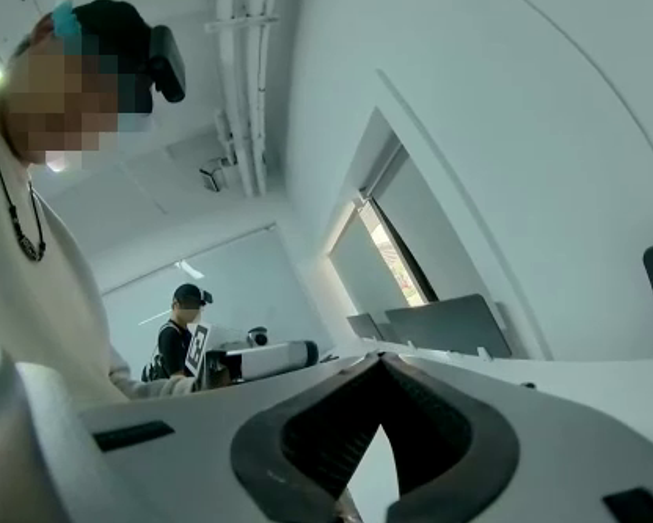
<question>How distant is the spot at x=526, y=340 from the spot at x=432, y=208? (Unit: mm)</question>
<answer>700 millimeters.</answer>
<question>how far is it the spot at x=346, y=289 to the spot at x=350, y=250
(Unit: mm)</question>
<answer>739 millimeters.</answer>
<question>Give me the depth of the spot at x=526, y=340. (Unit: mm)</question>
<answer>556 millimeters.</answer>
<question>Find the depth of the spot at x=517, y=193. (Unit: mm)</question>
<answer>456 millimeters.</answer>
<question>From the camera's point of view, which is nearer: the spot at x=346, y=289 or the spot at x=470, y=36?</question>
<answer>The spot at x=470, y=36.</answer>
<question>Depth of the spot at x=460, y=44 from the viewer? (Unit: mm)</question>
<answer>402 millimeters.</answer>
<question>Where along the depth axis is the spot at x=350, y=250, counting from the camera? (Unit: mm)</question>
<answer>2105 millimeters.</answer>
